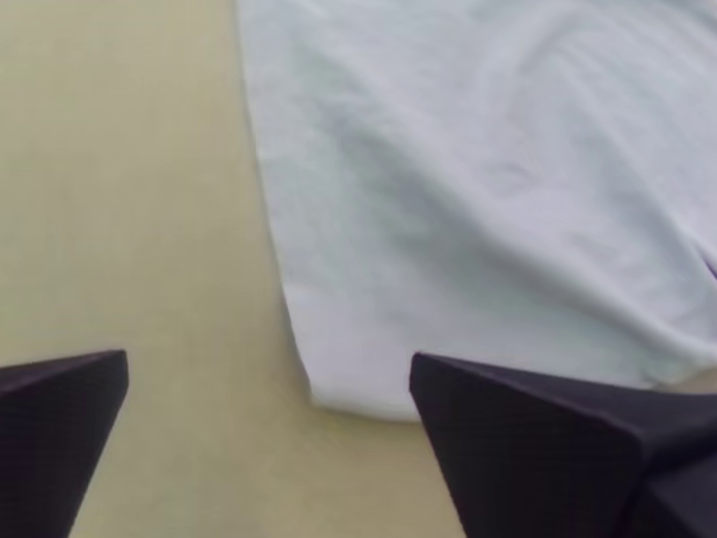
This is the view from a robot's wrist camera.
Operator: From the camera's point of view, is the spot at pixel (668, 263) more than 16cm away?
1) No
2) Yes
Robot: 2
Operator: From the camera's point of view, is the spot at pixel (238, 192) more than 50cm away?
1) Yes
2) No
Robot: 2
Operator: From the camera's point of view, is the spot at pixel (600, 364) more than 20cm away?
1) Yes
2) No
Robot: 1
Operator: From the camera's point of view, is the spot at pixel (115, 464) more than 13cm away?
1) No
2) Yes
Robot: 2
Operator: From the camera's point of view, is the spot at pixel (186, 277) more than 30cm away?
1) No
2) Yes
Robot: 1
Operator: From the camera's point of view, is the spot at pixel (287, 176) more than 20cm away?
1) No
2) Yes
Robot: 2
